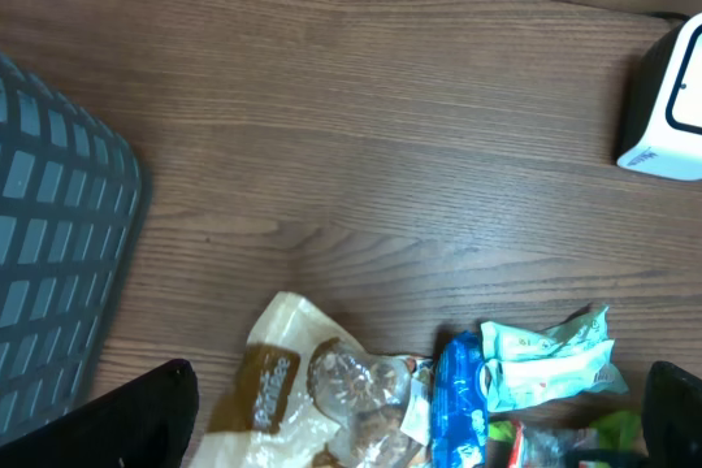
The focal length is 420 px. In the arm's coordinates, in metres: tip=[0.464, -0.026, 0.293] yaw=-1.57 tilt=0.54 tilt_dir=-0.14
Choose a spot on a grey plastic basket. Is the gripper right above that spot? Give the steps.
Grey plastic basket: pixel (72, 182)
Going straight down, the gripper lands at: (384, 296)
Offset right in the picture ~ -0.207 m
Offset up in the picture ~ 0.078 m
Picture right, in the arm's axes = (cos(yaw), sin(yaw)) = (cos(-1.57), sin(-1.57)) = (0.001, -1.000)
Picture up, in the arm's axes = (-sin(yaw), cos(yaw)) = (1.000, 0.001)
Move = offset right * picture right + offset up * picture up = -0.207 * (0.001, -1.000) + 0.078 * (1.000, 0.001) = (0.078, 0.207) m
Goal = tip + move = (0.464, -0.026) + (0.078, 0.207) = (0.542, 0.181) m
Distance to move = sqrt(0.078**2 + 0.207**2) = 0.221 m
Lined up (within 0.02 m)? 0.221 >= 0.02, so no
